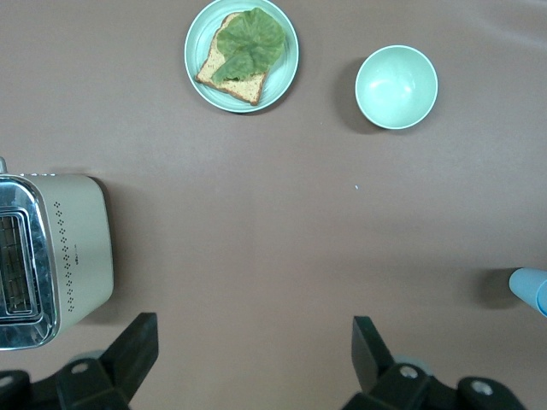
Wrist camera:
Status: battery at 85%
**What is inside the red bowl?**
The bowl is light green, not red, and it is empty.

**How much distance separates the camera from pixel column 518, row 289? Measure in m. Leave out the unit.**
0.584

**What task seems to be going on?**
Making a sandwich

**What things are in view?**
A toaster, a plate with bread and a green leaf, a bowl, a blue cup-like object and two dark gripper fingers are in view.

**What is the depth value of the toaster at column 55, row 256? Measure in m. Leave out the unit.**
0.471

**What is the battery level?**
85%

